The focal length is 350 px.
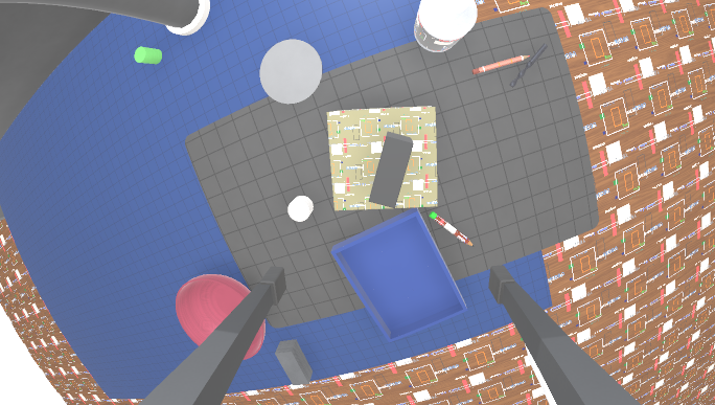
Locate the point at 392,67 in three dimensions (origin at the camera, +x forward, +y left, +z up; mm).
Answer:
(498, -51, 205)

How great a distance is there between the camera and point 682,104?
1195mm

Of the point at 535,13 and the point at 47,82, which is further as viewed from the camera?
the point at 47,82

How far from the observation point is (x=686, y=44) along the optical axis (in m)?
1.10

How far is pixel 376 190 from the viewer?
38.9 cm

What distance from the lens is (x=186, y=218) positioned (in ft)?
2.00

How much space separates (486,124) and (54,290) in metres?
1.20

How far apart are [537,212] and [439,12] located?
37.8 centimetres

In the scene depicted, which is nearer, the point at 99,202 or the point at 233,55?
the point at 233,55

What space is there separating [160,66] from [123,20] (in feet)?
0.49

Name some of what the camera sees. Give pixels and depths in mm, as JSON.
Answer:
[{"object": "tray", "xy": [400, 275], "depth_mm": 591}, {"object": "box", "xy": [391, 170], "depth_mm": 380}, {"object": "bottle", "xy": [444, 17], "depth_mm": 335}, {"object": "pencil", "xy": [451, 228], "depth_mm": 551}, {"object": "cylinder", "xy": [300, 208], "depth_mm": 546}, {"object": "coaster", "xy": [291, 71], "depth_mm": 511}]

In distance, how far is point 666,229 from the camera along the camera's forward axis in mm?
1394

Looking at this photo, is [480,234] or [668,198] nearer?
[480,234]

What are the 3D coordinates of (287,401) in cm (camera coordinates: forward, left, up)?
(194.8, 46.6, -126.7)

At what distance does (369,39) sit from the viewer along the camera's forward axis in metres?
0.49

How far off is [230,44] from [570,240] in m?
1.64

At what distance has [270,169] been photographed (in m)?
0.56

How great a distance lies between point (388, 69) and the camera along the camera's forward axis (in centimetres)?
49.9
